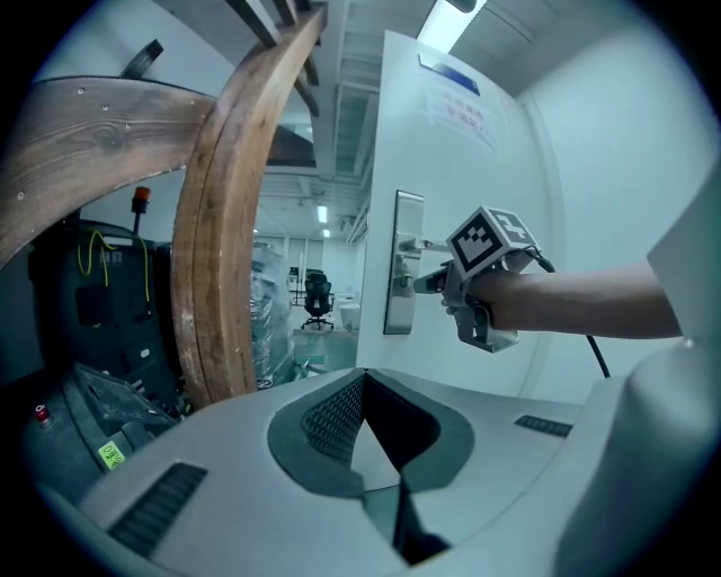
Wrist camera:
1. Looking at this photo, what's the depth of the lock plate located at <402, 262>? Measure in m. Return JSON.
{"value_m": 0.362}
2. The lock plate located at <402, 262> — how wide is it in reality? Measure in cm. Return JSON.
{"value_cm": 6.6}
